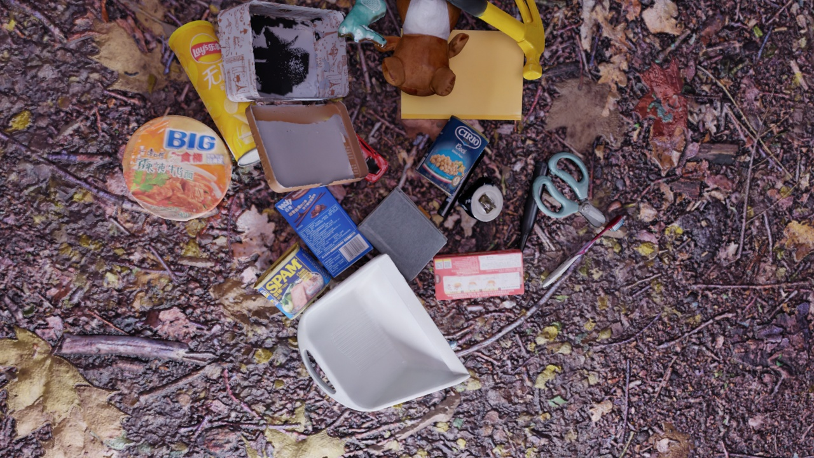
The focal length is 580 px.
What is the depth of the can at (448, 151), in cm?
95.1
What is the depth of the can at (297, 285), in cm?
96.5
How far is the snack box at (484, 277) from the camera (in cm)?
100.5
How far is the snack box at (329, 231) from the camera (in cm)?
96.9
